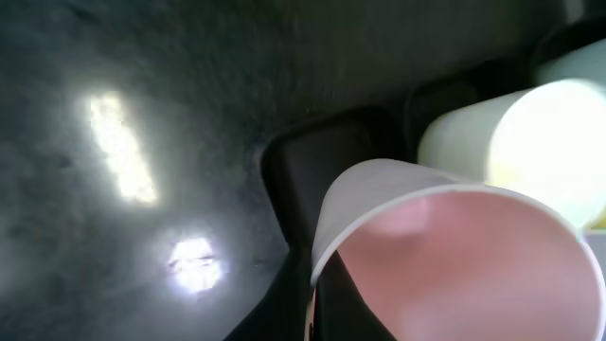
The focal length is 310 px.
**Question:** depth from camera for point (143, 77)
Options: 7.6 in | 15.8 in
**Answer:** 7.6 in

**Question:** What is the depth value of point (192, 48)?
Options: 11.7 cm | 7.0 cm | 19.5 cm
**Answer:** 19.5 cm

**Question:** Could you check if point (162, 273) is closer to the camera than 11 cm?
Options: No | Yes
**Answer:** No

